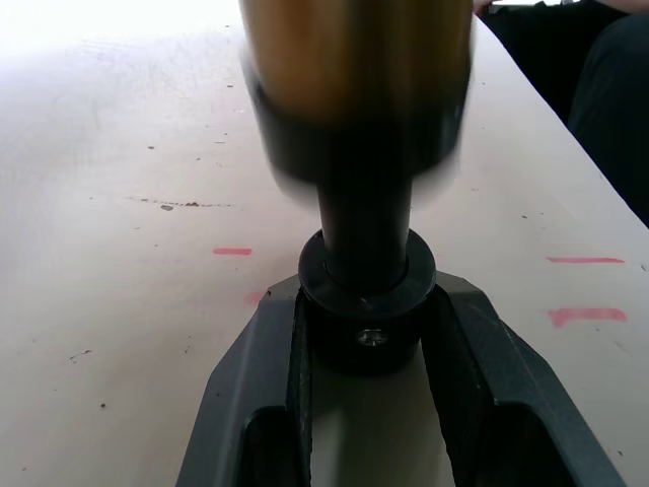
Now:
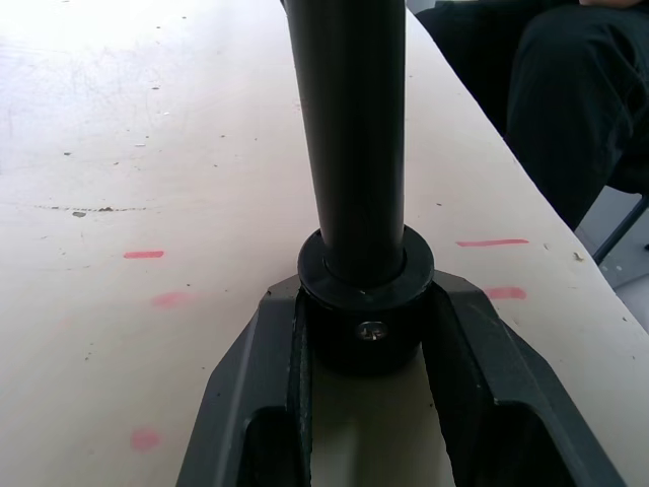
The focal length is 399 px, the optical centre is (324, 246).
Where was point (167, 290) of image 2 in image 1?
[259, 289]
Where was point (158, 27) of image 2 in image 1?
[227, 26]
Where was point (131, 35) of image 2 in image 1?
[202, 33]
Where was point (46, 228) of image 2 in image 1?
[136, 220]
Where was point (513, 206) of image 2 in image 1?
[603, 223]
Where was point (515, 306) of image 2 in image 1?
[616, 329]
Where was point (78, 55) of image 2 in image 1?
[154, 51]
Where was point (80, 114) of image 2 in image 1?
[160, 109]
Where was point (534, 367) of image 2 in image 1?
on the gripper
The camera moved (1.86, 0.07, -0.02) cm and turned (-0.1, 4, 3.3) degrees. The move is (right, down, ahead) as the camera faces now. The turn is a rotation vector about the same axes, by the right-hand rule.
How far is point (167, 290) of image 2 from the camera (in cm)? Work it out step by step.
Match in image 1: (259, 289)
Lens distortion: small
Without the rotation = (259, 289) rotated by (0.1, -4, -3.3) degrees = (233, 293)
Shift in x = 233 − 167 = 66 px
Pixels from centre = 233 − 324 = -91 px
Depth = (focal length × move right − pixels from centre × move ahead) ÷ shift = (399 × 1.86 − (-91) × (-0.02)) ÷ 66 = (742.14 − 1.82) ÷ 66 = 740.32 ÷ 66 = 11.2 cm
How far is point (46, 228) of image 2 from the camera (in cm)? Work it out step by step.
Match in image 1: (136, 220)
Lens distortion: small
Without the rotation = (136, 220) rotated by (0.1, -4, -3.3) degrees = (99, 230)
Shift in x = 99 − 46 = 53 px
Pixels from centre = 99 − 324 = -225 px
Depth = (focal length × move right − pixels from centre × move ahead) ÷ shift = (399 × 1.86 − (-225) × (-0.02)) ÷ 53 = (742.14 − 4.5) ÷ 53 = 737.64 ÷ 53 = 13.9 cm
